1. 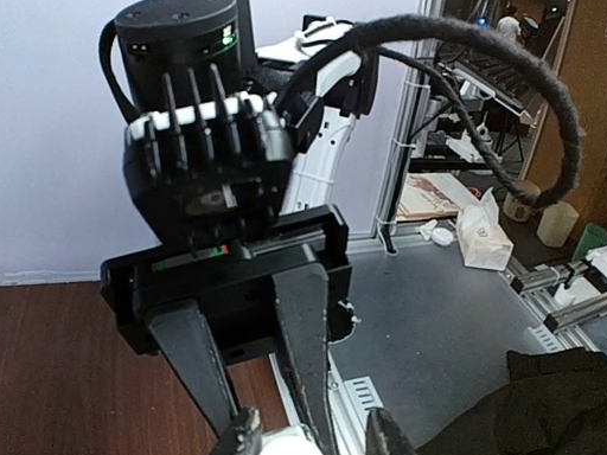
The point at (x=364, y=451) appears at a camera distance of 43.7 cm.
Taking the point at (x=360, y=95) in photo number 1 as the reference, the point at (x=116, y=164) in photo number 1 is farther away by 13.1 cm.
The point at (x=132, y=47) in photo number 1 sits 14.2 cm from the camera.
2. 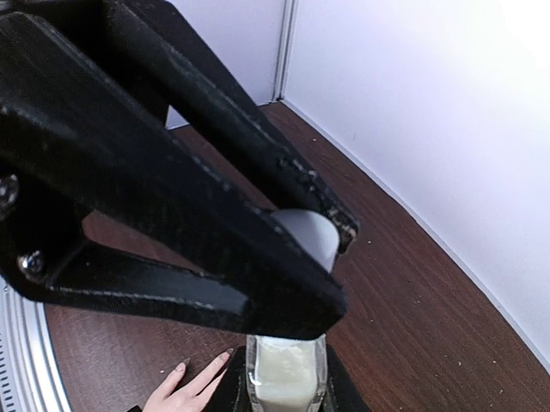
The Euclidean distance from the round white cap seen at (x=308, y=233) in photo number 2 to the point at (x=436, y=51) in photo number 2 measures 54.9 cm.
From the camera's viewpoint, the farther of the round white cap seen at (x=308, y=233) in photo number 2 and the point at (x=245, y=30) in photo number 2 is the point at (x=245, y=30) in photo number 2.
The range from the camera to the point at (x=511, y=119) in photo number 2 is 36.1 cm.
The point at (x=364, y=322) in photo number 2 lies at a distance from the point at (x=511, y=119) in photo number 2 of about 41.3 cm.
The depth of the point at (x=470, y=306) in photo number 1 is 67.4 cm.
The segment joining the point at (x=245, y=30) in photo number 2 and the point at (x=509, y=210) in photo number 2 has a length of 72.1 cm.
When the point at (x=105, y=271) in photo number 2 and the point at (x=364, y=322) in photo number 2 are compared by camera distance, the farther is the point at (x=364, y=322) in photo number 2.
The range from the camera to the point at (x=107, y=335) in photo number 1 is 54.3 cm.
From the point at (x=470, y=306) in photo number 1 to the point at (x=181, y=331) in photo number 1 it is 65.3 cm.
